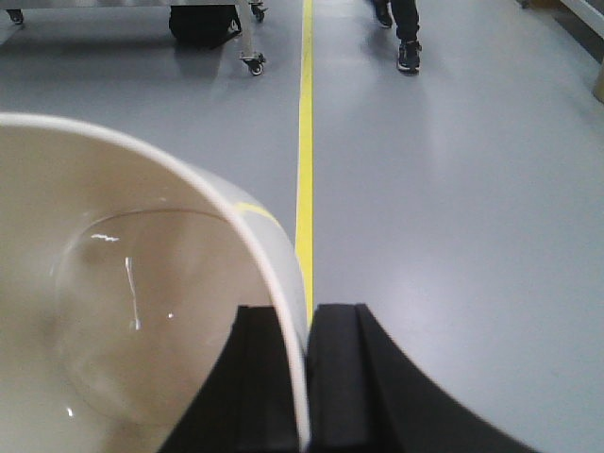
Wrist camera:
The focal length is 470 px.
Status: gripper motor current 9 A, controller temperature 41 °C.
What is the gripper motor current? The gripper motor current is 9 A.
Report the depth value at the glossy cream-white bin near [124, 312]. 0.19 m
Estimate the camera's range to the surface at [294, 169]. 1.72 m
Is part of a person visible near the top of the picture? Yes, their lower legs and shoes.
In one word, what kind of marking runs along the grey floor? Stripe
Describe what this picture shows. A large, glossy cream-white rounded object fills the lower left next to dark gripper fingers, above a grey floor with a yellow line, with someone's feet and a wheeled stand in the background.
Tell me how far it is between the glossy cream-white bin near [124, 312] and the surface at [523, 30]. 2.89 m
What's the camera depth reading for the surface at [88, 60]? 2.35 m
